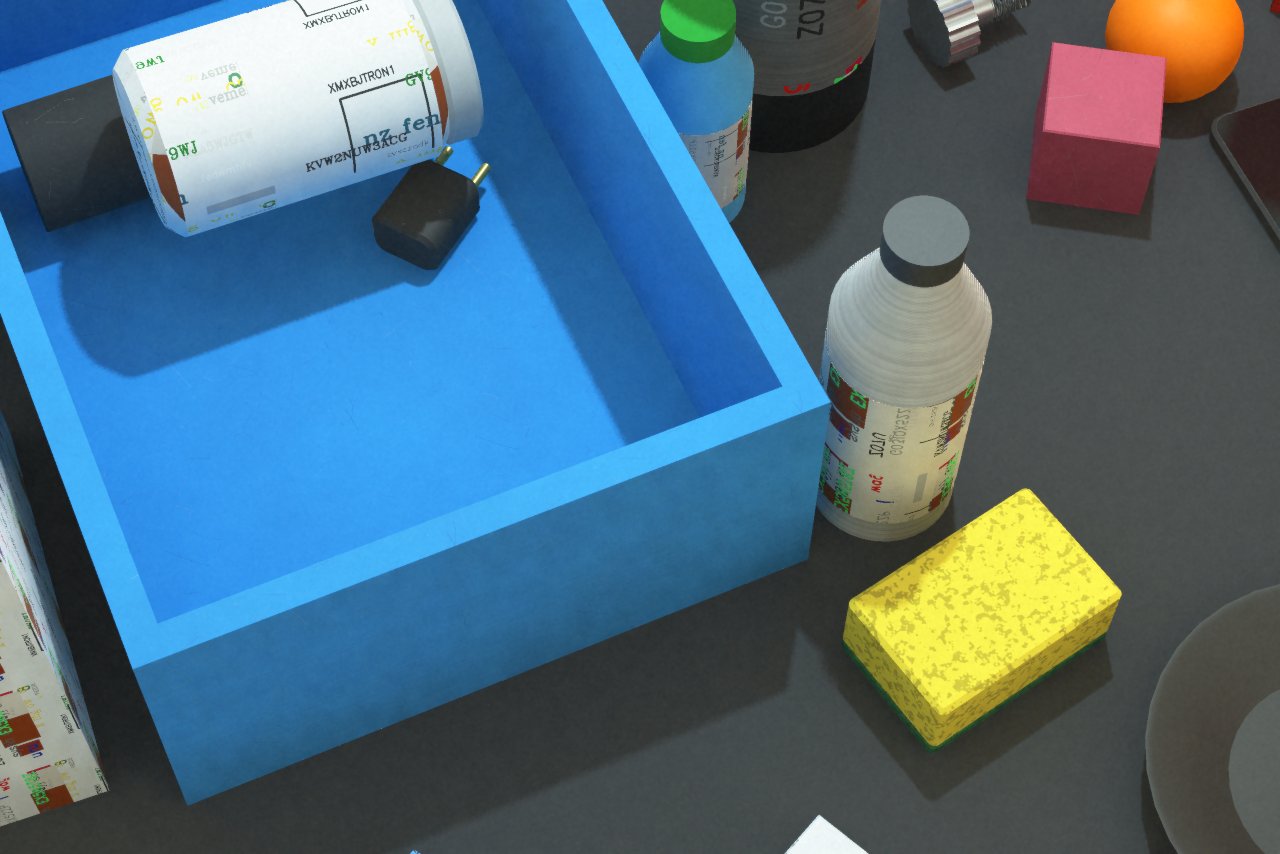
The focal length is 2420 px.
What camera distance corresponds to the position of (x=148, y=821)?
0.91 m

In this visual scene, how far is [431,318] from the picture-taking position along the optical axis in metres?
1.02

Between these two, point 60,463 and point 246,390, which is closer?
point 60,463

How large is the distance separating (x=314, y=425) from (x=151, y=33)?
0.739 feet

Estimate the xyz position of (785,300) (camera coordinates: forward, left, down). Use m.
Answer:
(1.032, -0.062, -0.054)

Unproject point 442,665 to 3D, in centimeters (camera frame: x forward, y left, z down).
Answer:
(90.7, 7.4, 8.9)

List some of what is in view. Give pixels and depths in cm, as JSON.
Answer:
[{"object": "cylinder", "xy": [76, 153], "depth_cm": 100.5}, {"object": "bottle", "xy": [901, 374], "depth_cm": 86.8}]

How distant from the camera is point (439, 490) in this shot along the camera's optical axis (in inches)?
38.57

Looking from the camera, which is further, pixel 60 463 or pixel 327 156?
pixel 327 156

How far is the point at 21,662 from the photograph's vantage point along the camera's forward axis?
31.94 inches

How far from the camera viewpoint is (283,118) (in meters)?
0.95

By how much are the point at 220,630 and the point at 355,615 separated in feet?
0.17

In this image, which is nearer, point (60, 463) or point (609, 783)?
point (60, 463)

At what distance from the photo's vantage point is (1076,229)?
1.05 m

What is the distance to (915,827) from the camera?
2.986 feet

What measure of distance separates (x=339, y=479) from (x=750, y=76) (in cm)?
23.4

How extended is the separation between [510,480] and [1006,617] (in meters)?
0.21

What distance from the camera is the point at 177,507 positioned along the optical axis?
38.37 inches
